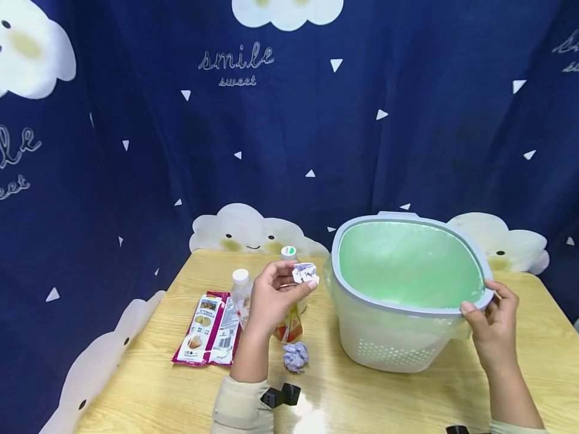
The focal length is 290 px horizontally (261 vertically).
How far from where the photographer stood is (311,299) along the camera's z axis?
2.506 ft

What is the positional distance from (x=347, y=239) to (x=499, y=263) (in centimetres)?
50.0

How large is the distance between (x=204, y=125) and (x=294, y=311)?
19.09 inches

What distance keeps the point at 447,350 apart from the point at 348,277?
263mm

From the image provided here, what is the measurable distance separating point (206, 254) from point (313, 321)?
1.355 feet

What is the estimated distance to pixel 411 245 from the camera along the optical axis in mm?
588

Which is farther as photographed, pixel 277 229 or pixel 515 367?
pixel 277 229

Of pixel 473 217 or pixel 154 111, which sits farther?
pixel 473 217

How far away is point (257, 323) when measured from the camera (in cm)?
39.3

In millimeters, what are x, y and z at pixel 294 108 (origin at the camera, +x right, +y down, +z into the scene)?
(10, -245, 588)

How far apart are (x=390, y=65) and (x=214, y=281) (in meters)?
0.703

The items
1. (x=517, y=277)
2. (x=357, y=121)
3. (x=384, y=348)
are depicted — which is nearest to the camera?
(x=384, y=348)

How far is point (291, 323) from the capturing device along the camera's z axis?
61.5 centimetres

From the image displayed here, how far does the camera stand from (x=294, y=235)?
82.7cm

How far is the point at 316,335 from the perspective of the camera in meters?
0.669

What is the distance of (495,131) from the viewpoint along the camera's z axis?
0.568m

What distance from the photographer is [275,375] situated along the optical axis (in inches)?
23.65

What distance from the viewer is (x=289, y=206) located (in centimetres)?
75.7

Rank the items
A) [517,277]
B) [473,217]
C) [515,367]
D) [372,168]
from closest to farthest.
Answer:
[515,367]
[372,168]
[473,217]
[517,277]

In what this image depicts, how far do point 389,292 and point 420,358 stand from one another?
14.4cm

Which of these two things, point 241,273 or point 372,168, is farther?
point 372,168

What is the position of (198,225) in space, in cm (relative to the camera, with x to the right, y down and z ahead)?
(-28.1, 3.1, 88.1)

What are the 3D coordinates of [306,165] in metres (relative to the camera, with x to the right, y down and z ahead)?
(0.040, -0.134, 0.670)
